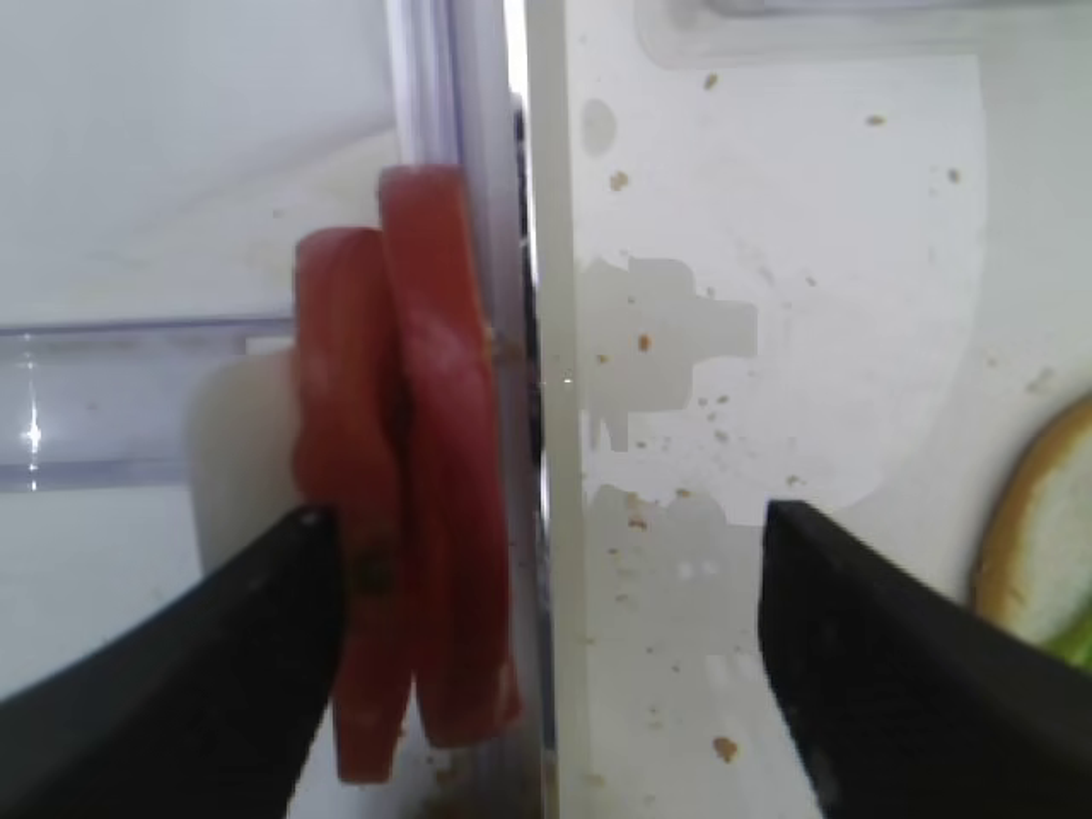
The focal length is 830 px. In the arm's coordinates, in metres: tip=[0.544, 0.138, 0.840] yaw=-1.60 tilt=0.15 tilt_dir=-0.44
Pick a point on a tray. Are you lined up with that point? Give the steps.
Tray: at (768, 342)
Going straight down, the gripper lands at: (533, 439)
Error right in the image: about 0.048 m
Error up in the image: about 0.021 m
Image right, in the arm's axes = (cos(yaw), sin(yaw)) = (cos(-1.60), sin(-1.60)) = (-0.029, -1.000)
Image up, in the arm's axes = (-sin(yaw), cos(yaw)) = (1.000, -0.029)
Move = error right * image right + error up * image up = 0.048 * (-0.029, -1.000) + 0.021 * (1.000, -0.029) = (0.020, -0.049) m
Target = tip + move = (0.544, 0.138) + (0.020, -0.049) = (0.564, 0.089) m
Length of the move = sqrt(0.020^2 + (-0.049)^2) = 0.053 m
Lined up (within 0.02 m)? 0.053 >= 0.02, so no
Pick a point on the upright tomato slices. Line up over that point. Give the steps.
Upright tomato slices: at (412, 463)
Going straight down, the gripper lands at: (533, 439)
Error right in the image: about -0.020 m
Error up in the image: about 0.015 m (as if seen from straight overhead; perspective puts the point's pixel below the landing spot)
Image right, in the arm's axes = (cos(yaw), sin(yaw)) = (cos(-1.60), sin(-1.60)) = (-0.029, -1.000)
Image up, in the arm's axes = (-sin(yaw), cos(yaw)) = (1.000, -0.029)
Move = error right * image right + error up * image up = -0.020 * (-0.029, -1.000) + 0.015 * (1.000, -0.029) = (0.016, 0.020) m
Target = tip + move = (0.544, 0.138) + (0.016, 0.020) = (0.560, 0.158) m
Length of the move = sqrt(0.016^2 + 0.020^2) = 0.026 m
Already lined up (within 0.02 m)? 0.026 >= 0.02, so no
